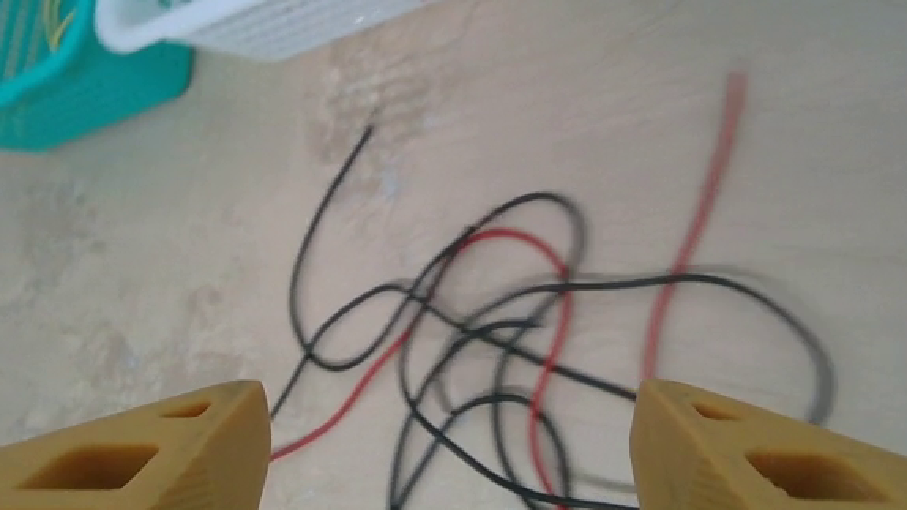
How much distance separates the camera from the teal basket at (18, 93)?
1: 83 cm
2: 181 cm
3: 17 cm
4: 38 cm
4
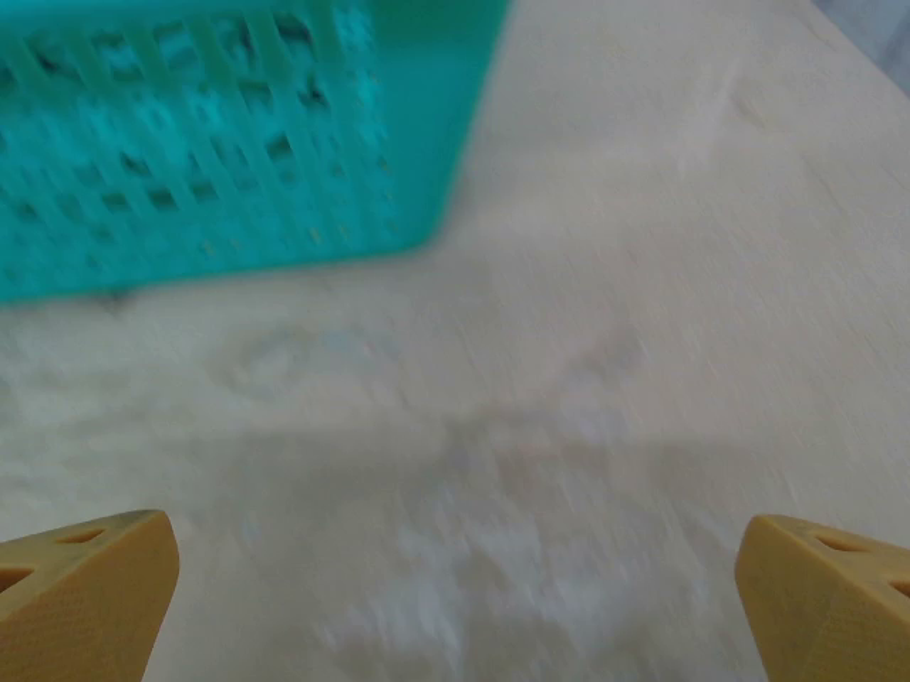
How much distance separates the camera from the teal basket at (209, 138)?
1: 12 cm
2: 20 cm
1
